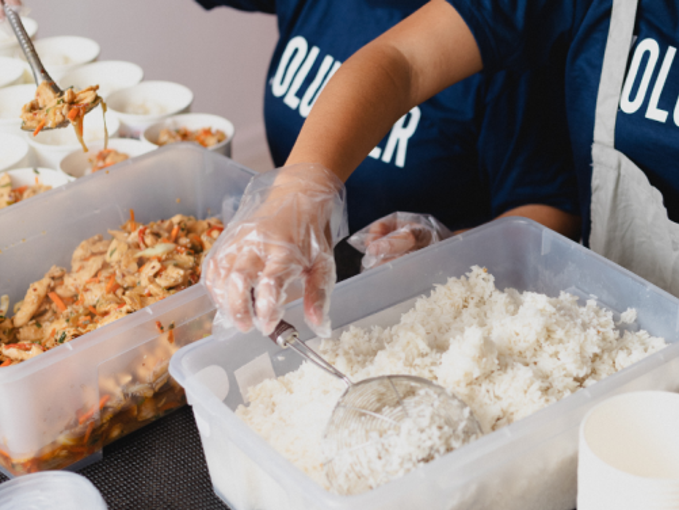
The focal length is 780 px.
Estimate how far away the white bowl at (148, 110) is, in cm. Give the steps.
Edge pixels: (119, 128), (193, 95)
Real size ≈ 20.1 cm
Apparent size = √((193 − 119)² + (128 − 95)²) = 81 px
Depth = focal length × real size ÷ apparent size = 780 × 20.1 ÷ 81 = 193.6 cm
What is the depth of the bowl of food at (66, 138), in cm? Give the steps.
Edge pixels: (33, 153), (119, 122)
Real size ≈ 21.6 cm
Apparent size = √((119 − 33)² + (153 − 122)²) = 91 px
Depth = focal length × real size ÷ apparent size = 780 × 21.6 ÷ 91 = 185.1 cm
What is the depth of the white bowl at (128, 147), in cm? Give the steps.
Edge pixels: (65, 175), (149, 143)
Real size ≈ 19.7 cm
Apparent size = √((149 − 65)² + (175 − 143)²) = 90 px
Depth = focal length × real size ÷ apparent size = 780 × 19.7 ÷ 90 = 170.7 cm
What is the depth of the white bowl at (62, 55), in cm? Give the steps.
Edge pixels: (47, 72), (98, 43)
Real size ≈ 15.8 cm
Apparent size = √((98 − 47)² + (72 − 43)²) = 59 px
Depth = focal length × real size ÷ apparent size = 780 × 15.8 ÷ 59 = 208.9 cm
